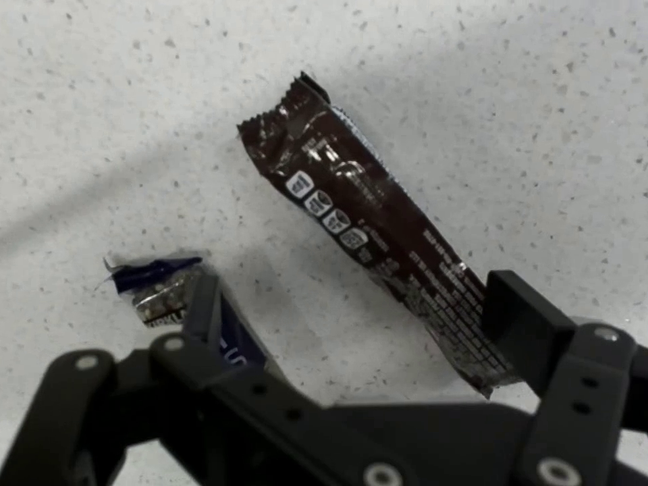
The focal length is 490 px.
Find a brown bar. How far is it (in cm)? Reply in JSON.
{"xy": [380, 233], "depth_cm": 15.8}
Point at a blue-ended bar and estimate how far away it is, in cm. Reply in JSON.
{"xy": [160, 293], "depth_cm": 20.0}
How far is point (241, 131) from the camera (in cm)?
16.2
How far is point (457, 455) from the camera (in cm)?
8.5
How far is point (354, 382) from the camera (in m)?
0.219
